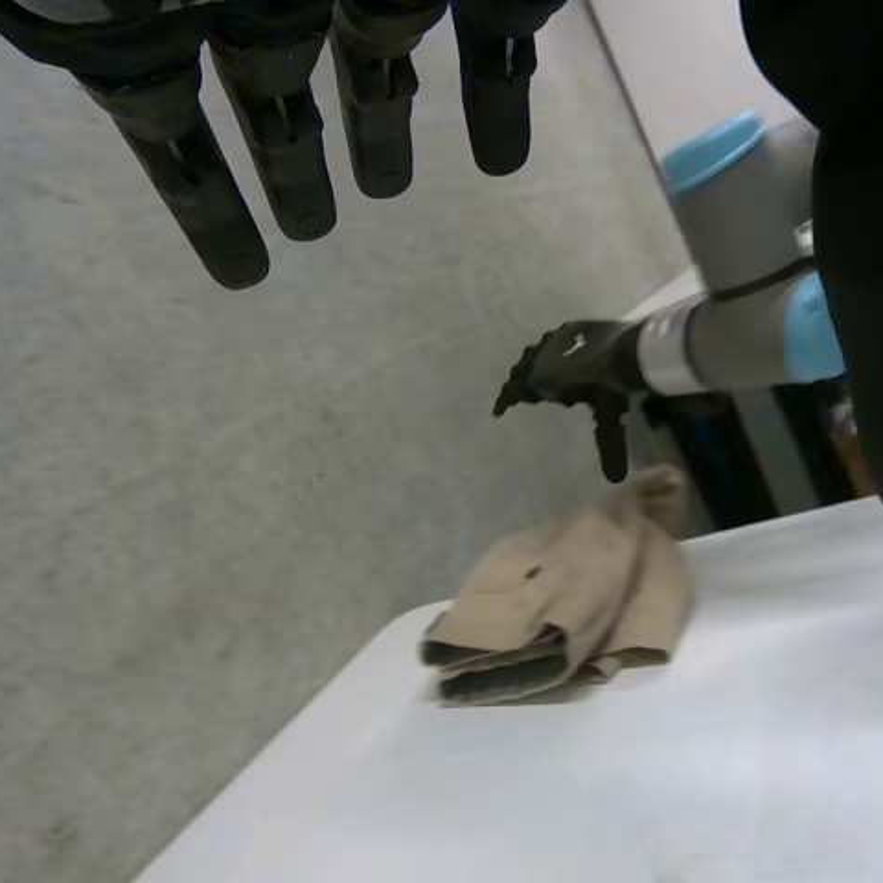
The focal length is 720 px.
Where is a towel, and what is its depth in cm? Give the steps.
Location: (582, 596)
Edges: (439, 669), (681, 553)
Apparent size = √((681 − 439)² + (669 − 553)²) = 268 px
Actual size ≈ 23.1 cm
Depth = focal length × actual size / apparent size = 720 × 23.1 / 268 = 62.1 cm
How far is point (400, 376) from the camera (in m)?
1.102
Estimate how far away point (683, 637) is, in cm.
56.4
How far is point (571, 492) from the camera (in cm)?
143.2
